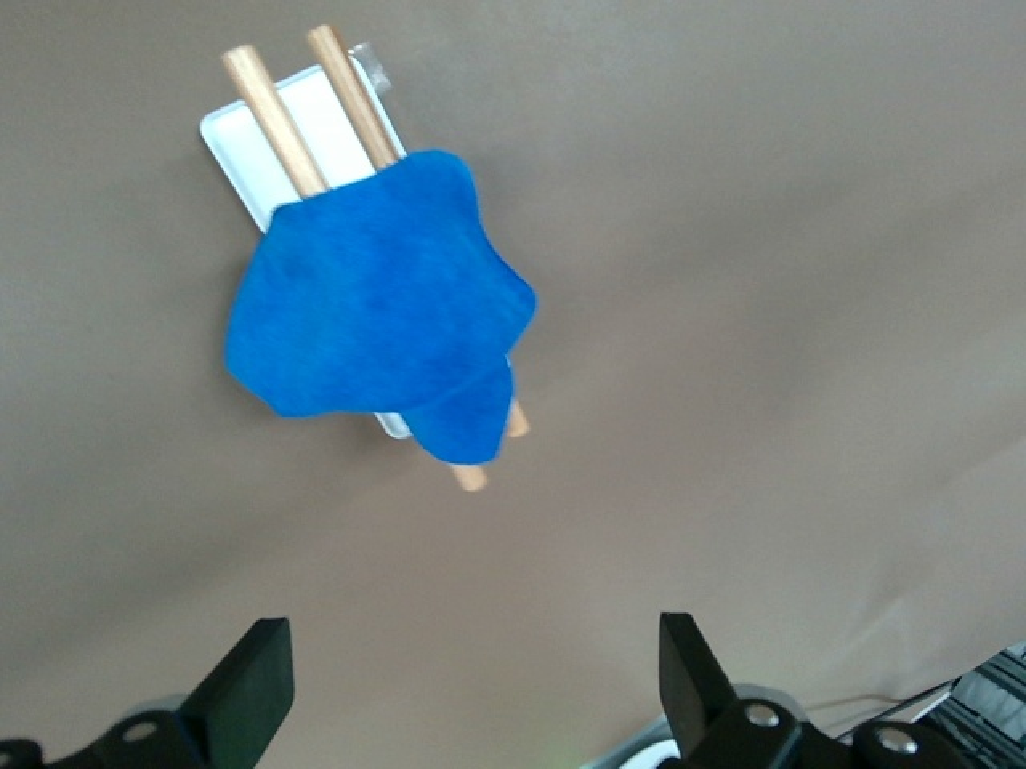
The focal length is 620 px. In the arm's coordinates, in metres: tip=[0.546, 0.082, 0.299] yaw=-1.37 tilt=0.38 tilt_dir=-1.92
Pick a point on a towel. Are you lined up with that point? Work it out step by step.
Towel: at (379, 303)
Where the gripper would land: (363, 368)
Gap right in the image: about 0.000 m
Gap up in the image: about 0.064 m
Image right, in the arm's axes = (cos(yaw), sin(yaw)) = (cos(-1.37), sin(-1.37)) = (0.199, -0.980)
Image up, in the arm's axes = (-sin(yaw), cos(yaw)) = (0.980, 0.199)
Move = gap right * image right + gap up * image up = 0.000 * (0.199, -0.980) + 0.064 * (0.980, 0.199) = (0.063, 0.013) m
Goal = tip + move = (0.546, 0.082) + (0.063, 0.013) = (0.609, 0.095) m
Distance to move = sqrt(0.063^2 + 0.013^2) = 0.064 m
Lined up (within 0.02 m)? 0.064 >= 0.02, so no
